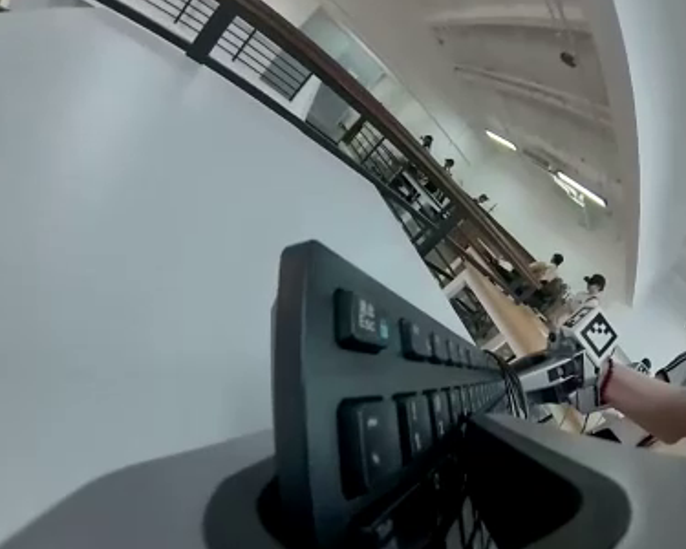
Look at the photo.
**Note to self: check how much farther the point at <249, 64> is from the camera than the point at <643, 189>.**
That's about 11.1 ft.

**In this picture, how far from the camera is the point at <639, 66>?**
The camera is 2.2 ft from the point at <639, 66>.

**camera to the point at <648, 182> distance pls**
About 4.0 ft from the camera.

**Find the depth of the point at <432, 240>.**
Looks like 4.5 ft.

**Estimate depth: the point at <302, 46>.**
2.4 ft, roughly.

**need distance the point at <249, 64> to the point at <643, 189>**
20.5 ft

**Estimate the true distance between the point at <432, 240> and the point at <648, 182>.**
About 6.2 ft.

